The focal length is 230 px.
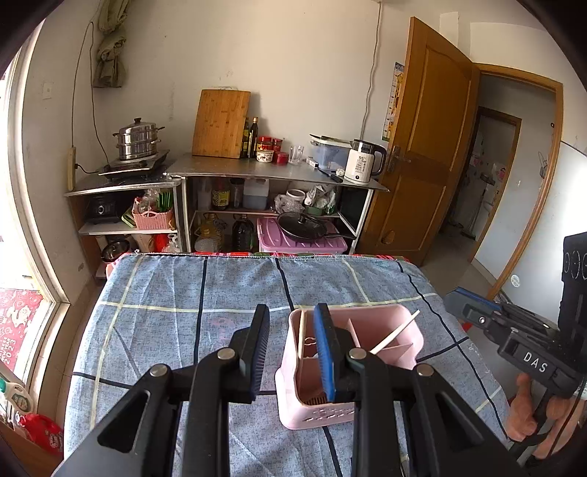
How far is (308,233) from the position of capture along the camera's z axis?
4.282 ft

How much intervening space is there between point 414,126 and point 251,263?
52.32 inches

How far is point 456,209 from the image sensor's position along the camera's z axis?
2766 millimetres

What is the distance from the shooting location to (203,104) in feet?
3.57

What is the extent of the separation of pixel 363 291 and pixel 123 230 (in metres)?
1.20

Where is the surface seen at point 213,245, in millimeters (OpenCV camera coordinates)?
(-498, -44, 1411)

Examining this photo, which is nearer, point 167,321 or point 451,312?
point 451,312

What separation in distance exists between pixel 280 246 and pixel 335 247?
1.095ft

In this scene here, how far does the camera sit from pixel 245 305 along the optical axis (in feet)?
1.29

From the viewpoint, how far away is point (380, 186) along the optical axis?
120.6 cm

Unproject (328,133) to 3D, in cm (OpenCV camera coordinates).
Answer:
(26.5, -82.3, 138.7)

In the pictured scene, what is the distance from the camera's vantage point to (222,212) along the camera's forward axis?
1397 mm

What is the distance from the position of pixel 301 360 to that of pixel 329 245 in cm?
119.5

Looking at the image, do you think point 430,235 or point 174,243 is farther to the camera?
point 430,235

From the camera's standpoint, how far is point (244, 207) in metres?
1.44

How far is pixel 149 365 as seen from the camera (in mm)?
254

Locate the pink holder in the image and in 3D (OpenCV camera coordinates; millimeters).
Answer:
(403,312), at (139, 73, 245)

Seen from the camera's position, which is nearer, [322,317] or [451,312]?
[322,317]
